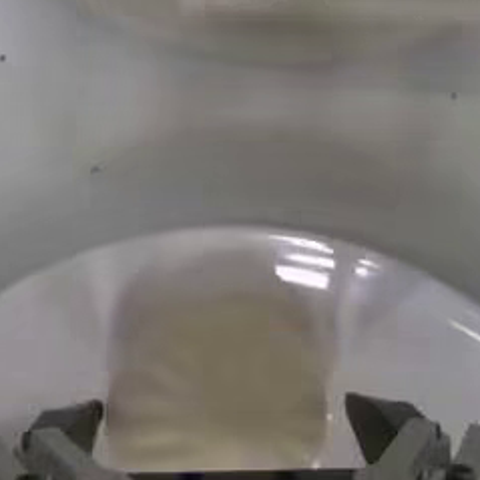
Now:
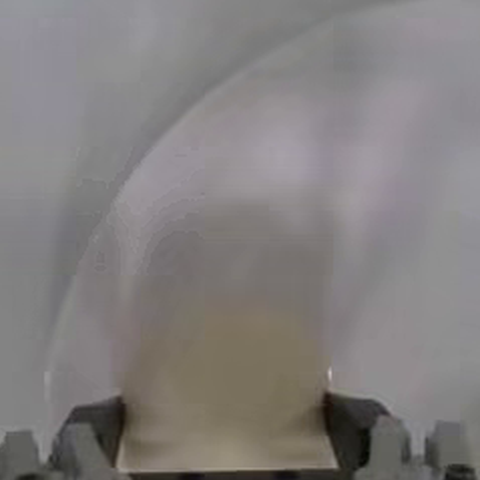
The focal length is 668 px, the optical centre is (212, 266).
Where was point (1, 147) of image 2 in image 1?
out of view
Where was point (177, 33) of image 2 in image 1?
out of view
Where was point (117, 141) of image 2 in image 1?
out of view
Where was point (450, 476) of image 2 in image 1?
on the gripper
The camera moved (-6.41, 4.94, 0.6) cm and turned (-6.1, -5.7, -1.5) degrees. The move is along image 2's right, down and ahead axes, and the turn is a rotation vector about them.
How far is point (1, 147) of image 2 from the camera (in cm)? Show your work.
Match in image 1: out of view, so can't triangulate
Depth by eye: about 26.3 cm
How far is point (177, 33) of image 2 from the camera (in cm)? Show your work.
Match in image 1: out of view, so can't triangulate
Depth by eye: about 26.0 cm
